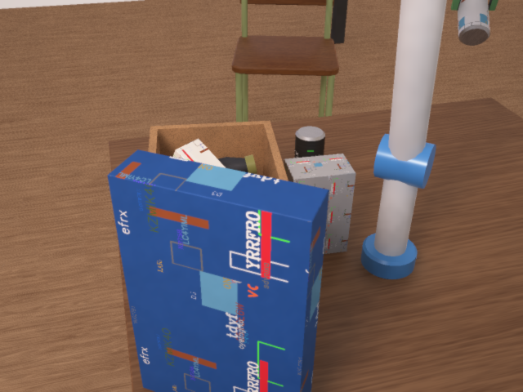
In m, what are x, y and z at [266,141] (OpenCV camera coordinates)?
(0.009, -0.089, 0.916)

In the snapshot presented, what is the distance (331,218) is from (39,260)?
1412 millimetres

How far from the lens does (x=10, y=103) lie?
3.062 metres

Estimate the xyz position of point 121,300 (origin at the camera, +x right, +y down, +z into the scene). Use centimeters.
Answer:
(-45.1, 33.6, 181.0)

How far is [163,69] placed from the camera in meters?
3.495

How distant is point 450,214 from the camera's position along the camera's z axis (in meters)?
1.023

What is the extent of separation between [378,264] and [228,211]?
429mm

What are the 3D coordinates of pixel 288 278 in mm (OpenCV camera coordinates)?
(25, 75, 514)

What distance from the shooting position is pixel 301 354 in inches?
22.14

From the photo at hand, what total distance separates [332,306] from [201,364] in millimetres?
259

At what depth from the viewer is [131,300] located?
0.619 metres

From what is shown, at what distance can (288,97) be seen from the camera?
3157 mm

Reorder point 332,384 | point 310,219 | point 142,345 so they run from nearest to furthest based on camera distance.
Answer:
point 310,219, point 142,345, point 332,384

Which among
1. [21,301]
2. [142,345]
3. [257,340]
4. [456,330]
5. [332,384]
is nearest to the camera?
[257,340]

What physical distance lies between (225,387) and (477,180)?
71.8cm

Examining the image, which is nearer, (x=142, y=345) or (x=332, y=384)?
(x=142, y=345)

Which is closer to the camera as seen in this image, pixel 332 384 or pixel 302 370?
pixel 302 370

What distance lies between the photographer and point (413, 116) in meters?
0.716

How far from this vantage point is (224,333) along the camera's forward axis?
590mm

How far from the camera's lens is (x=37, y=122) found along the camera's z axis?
113.16 inches

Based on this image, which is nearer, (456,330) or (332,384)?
(332,384)

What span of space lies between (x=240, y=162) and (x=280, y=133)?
455 millimetres

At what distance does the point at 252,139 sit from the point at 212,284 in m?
0.440
